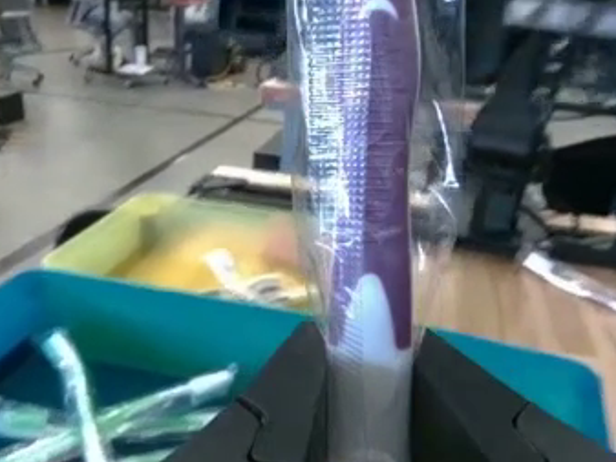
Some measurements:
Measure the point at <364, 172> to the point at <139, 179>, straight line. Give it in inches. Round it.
140 inches.
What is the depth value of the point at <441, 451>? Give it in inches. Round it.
3 inches.
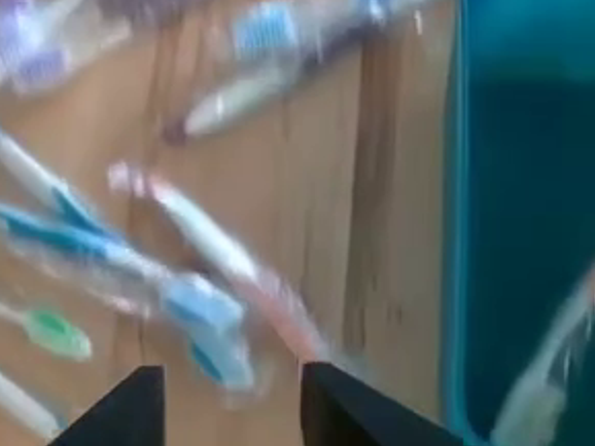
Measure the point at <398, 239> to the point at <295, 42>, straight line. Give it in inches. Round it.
4 inches.
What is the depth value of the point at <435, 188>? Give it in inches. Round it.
12 inches.
